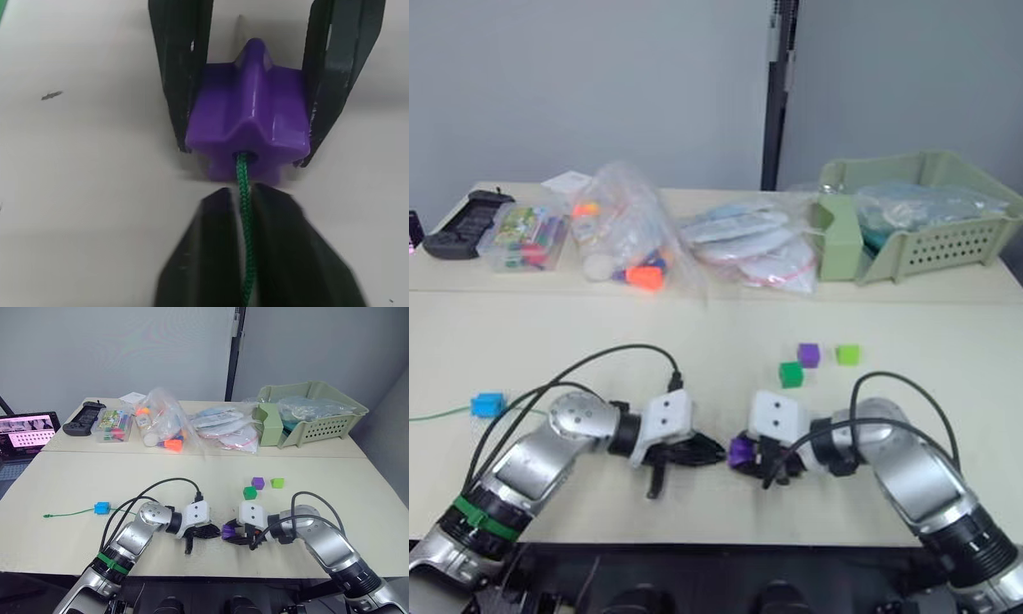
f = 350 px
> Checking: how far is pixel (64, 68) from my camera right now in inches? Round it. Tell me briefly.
Pixel (64, 68) sits about 5 inches away.
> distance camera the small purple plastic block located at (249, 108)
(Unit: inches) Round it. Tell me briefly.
Roughly 3 inches.
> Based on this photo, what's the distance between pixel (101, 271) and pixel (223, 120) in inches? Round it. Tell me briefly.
I get 2 inches.
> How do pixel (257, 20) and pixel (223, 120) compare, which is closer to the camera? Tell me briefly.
Pixel (223, 120), I think.
